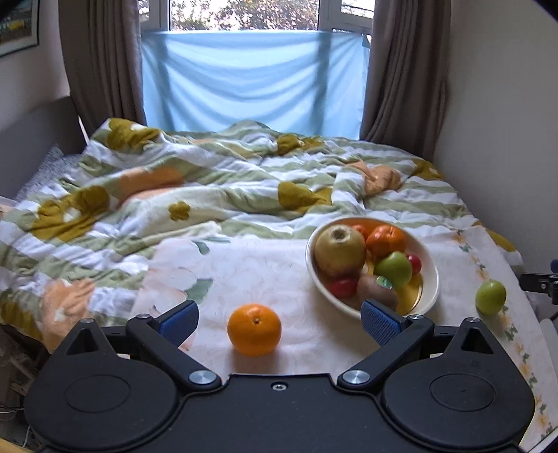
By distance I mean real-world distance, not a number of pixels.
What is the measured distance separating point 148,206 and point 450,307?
2.544 feet

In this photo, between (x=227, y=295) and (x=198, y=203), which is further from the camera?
(x=198, y=203)

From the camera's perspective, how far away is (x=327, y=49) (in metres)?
1.127

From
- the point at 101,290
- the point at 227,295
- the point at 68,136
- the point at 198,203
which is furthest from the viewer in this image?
the point at 68,136

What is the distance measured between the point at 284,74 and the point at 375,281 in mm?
1365

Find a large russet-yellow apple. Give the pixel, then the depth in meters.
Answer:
[339,251], 0.318 meters

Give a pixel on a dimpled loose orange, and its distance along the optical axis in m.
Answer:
(253, 329), 0.247 m

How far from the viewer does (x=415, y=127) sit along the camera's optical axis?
1.247m

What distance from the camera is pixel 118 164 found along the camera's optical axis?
83.9 cm

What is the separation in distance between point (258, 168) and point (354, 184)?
12.95 inches

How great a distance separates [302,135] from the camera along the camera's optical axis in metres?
1.260

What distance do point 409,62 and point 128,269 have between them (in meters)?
1.522

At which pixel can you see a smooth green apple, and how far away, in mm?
(394,269), 306 mm

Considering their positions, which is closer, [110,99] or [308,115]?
[110,99]

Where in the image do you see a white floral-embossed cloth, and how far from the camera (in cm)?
(279,275), 35.7 cm

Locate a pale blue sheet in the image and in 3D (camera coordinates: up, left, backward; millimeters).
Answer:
[251,75], at (935, 156, -1227)

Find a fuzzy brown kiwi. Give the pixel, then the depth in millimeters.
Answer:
(377,291), 278 millimeters

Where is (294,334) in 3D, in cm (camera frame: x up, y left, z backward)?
(-10.5, -1.8, -29.1)

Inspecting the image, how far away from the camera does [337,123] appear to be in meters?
1.436

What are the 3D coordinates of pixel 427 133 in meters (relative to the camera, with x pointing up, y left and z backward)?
(0.621, -0.838, -1.207)

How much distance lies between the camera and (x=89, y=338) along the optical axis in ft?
0.246

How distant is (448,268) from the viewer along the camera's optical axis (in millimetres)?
373

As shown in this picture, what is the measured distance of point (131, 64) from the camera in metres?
0.933
